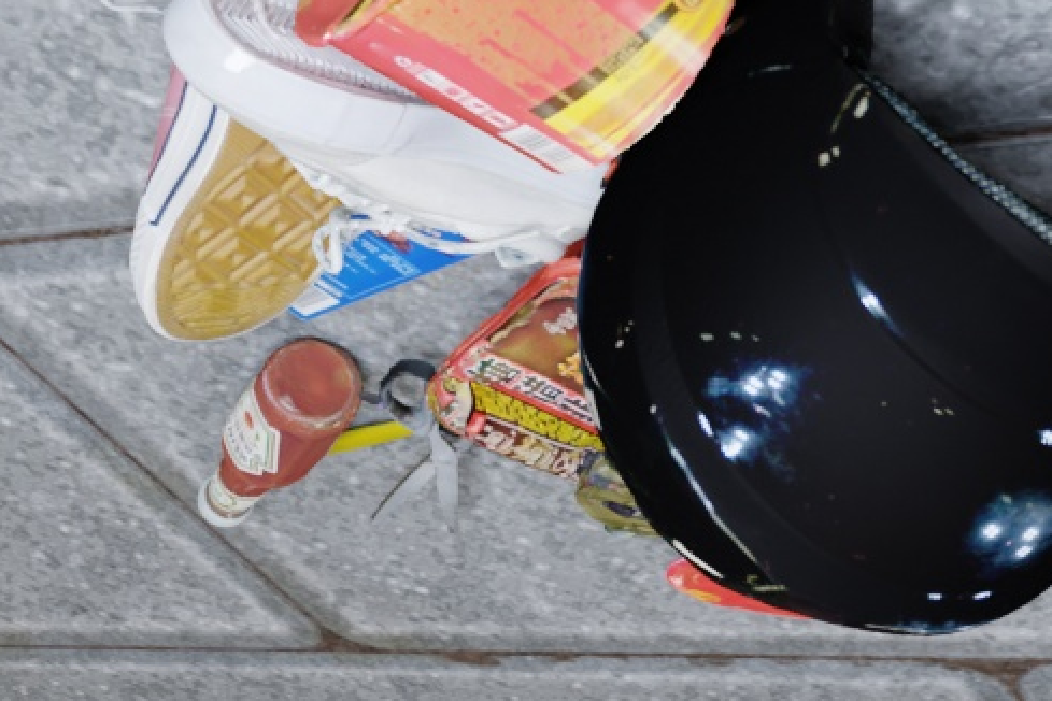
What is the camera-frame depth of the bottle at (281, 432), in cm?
115.5
